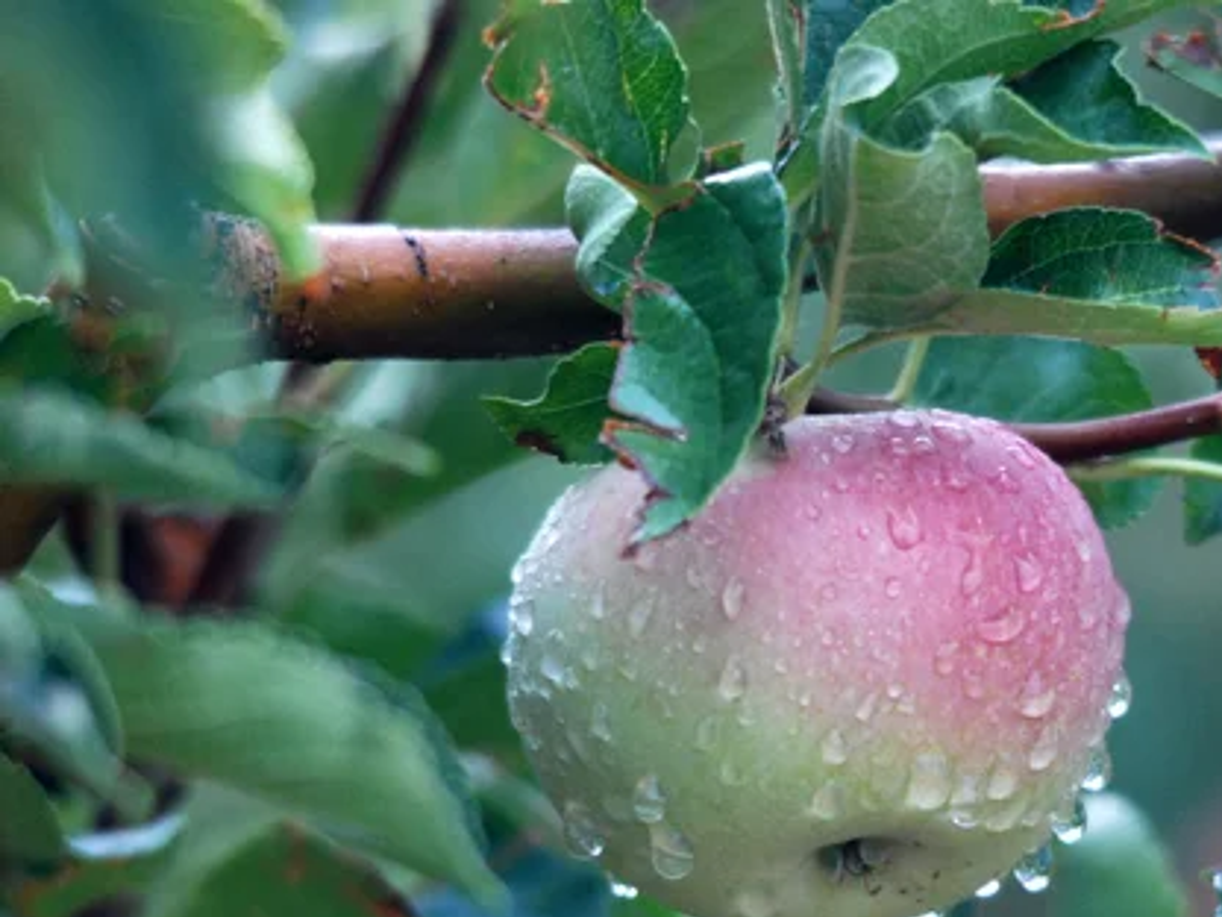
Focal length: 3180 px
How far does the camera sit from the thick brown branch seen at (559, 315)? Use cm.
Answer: 40.7cm
